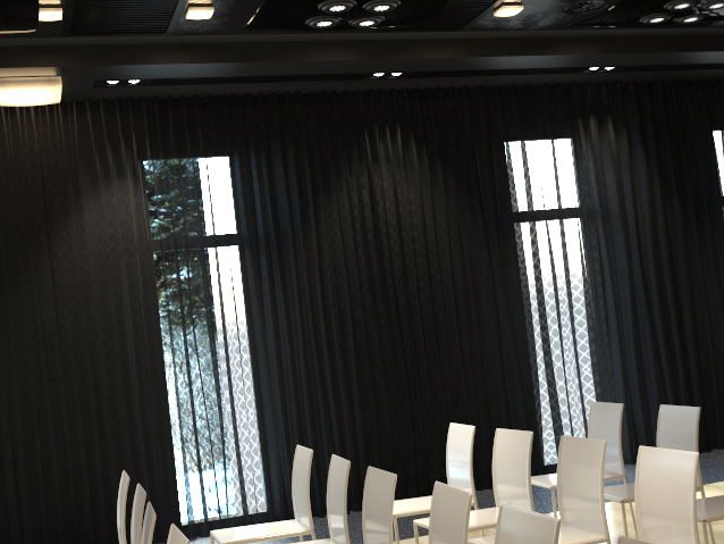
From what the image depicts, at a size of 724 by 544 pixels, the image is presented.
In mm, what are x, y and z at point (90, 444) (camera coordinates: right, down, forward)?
(-2061, 1309, 7586)

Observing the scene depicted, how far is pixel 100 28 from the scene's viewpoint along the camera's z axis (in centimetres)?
681

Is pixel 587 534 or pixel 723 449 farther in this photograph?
pixel 723 449

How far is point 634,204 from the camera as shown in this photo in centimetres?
915

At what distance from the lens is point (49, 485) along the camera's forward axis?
749 centimetres

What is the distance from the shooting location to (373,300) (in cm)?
828

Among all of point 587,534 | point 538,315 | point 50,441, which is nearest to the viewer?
point 587,534

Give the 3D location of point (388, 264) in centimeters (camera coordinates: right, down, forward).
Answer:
(22, -7, 838)

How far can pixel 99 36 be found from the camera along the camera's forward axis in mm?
6926

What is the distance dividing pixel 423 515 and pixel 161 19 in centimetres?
413

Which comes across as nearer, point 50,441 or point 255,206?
point 50,441

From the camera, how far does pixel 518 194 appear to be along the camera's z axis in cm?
888

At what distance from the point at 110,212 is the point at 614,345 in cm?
454

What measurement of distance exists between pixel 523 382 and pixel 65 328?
3.88m

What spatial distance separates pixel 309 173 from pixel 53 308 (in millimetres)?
2277

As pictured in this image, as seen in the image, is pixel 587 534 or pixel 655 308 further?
pixel 655 308

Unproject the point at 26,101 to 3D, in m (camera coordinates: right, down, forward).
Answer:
(-2.46, -1.25, 7.40)

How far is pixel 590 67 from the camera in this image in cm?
879

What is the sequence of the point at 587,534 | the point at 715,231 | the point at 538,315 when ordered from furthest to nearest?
the point at 715,231, the point at 538,315, the point at 587,534

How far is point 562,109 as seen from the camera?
904 centimetres

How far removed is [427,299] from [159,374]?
7.59 ft

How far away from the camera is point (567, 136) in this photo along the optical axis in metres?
9.10

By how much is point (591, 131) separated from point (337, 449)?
12.1 feet
